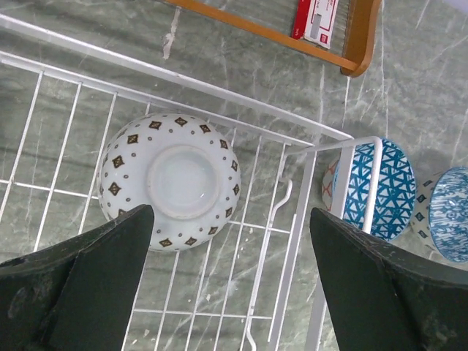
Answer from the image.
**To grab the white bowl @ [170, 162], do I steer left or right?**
Left, judging by the image.

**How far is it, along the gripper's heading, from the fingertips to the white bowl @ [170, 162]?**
I'd say 4.5cm.

